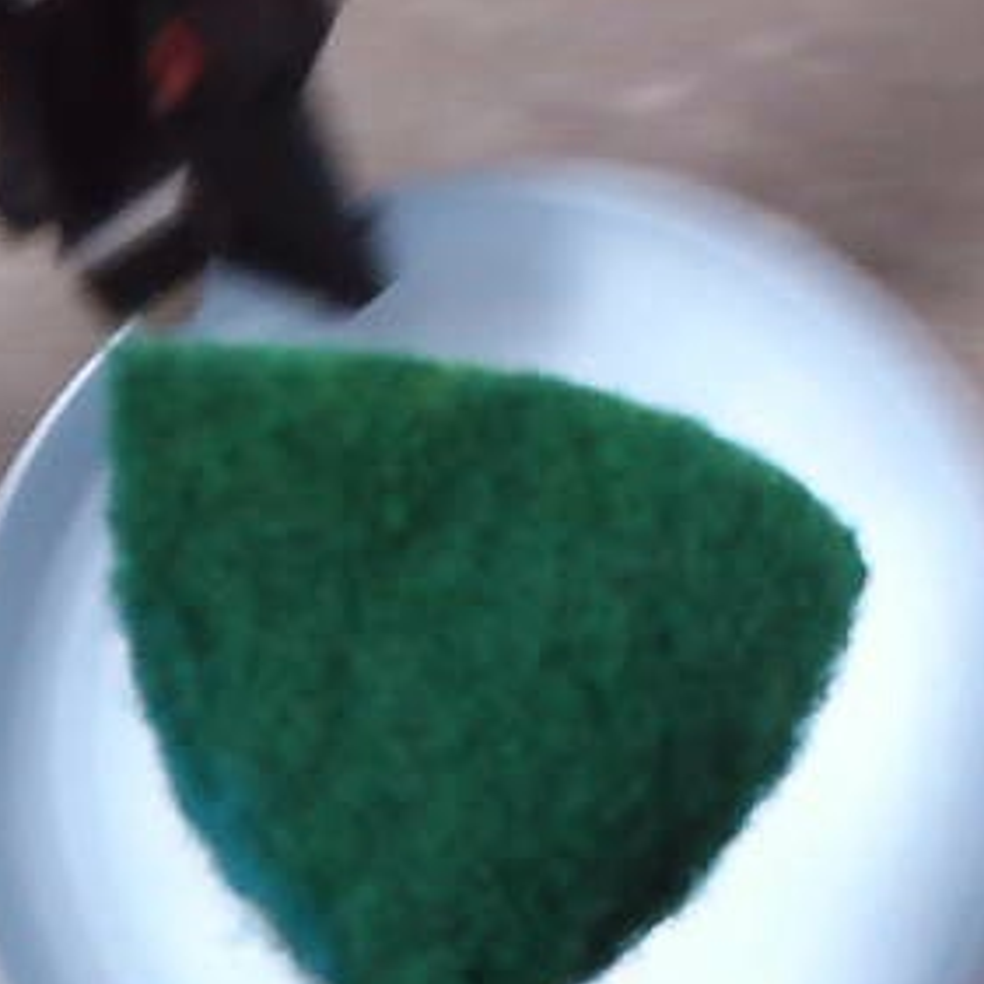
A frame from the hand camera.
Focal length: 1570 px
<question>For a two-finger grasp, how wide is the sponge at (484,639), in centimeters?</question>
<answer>About 5.5 cm</answer>
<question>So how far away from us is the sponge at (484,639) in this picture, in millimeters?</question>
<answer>About 116 mm</answer>
